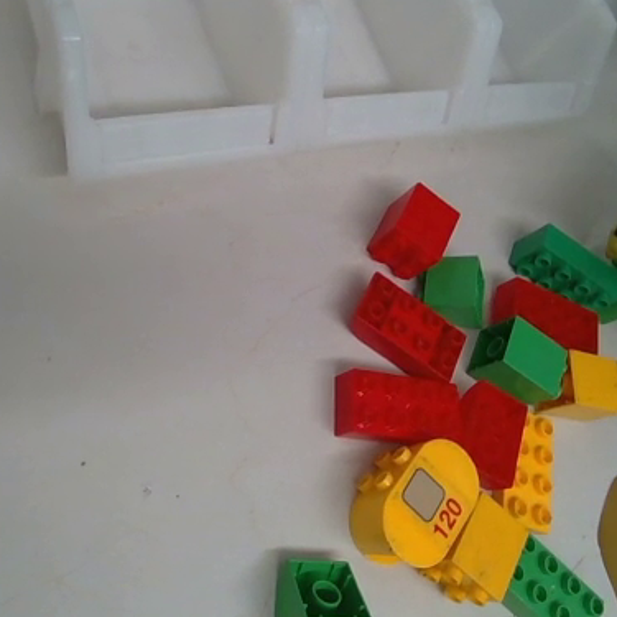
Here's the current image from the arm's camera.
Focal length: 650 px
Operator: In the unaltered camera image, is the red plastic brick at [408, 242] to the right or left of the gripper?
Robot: right
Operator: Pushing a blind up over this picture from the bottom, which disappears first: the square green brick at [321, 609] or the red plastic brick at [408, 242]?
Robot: the square green brick
